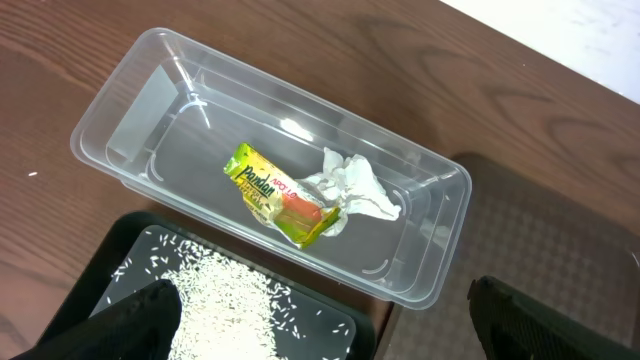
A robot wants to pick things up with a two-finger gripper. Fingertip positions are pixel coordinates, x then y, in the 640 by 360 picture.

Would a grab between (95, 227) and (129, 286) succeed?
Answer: Yes

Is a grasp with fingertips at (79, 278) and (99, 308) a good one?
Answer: Yes

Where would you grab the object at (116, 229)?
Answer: [[93, 235], [129, 283]]

